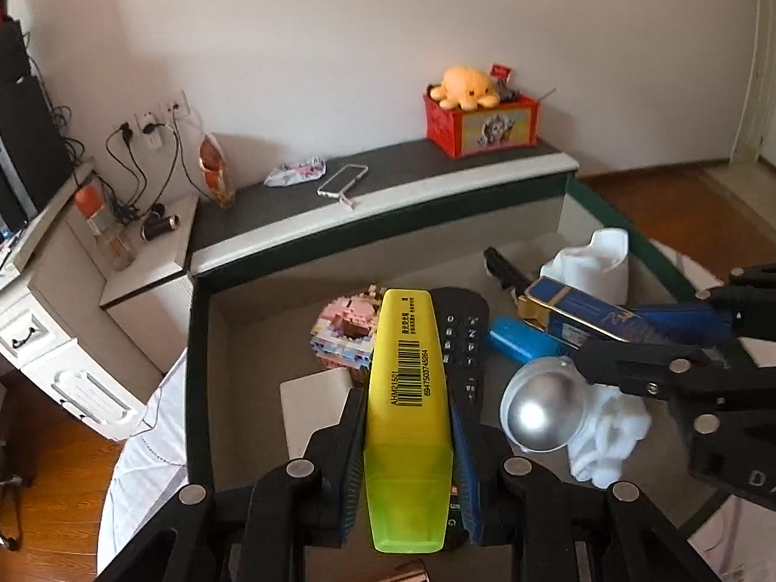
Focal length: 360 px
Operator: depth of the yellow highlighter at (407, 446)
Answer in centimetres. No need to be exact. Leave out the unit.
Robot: 9
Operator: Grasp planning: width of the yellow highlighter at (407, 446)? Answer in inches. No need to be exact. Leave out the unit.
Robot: 1
